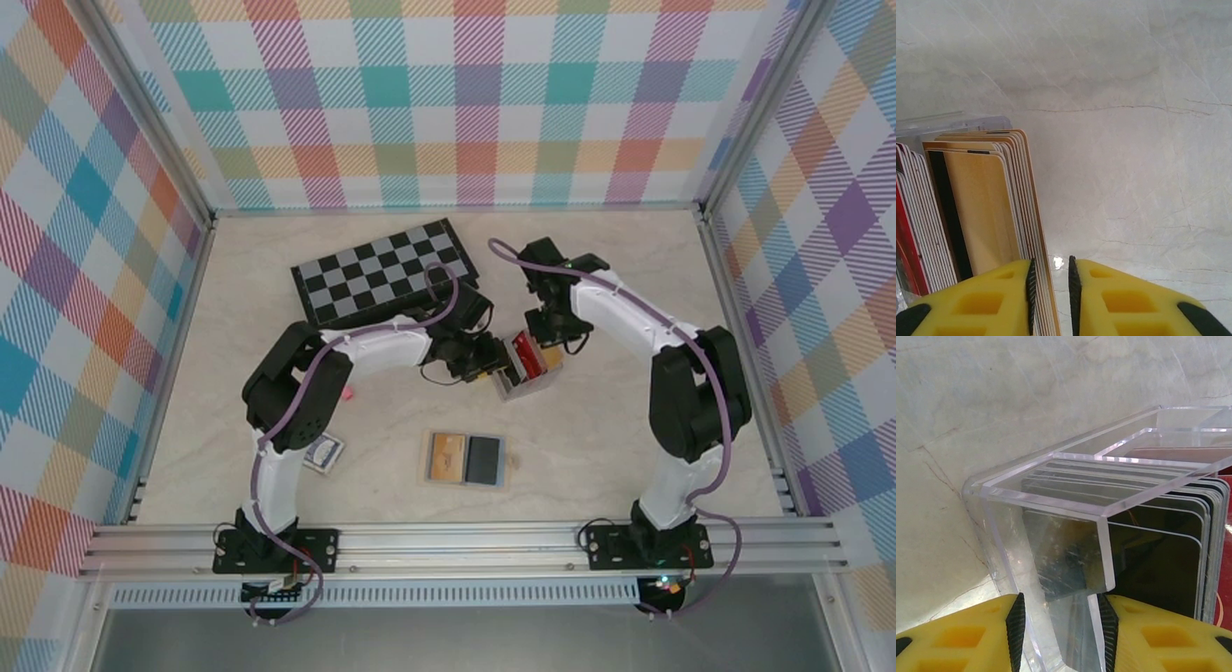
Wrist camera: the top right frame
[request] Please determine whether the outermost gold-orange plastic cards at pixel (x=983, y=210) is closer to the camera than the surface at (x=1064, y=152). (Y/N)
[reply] Y.
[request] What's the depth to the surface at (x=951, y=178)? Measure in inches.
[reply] 4.2 inches.
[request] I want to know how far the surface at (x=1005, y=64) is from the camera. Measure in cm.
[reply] 15.0 centimeters.
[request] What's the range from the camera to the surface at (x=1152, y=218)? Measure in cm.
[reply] 19.2 centimeters.
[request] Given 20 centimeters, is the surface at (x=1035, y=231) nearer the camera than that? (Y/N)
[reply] Y.
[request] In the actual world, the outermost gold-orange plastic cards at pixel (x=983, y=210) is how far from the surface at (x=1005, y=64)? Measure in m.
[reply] 0.086 meters.
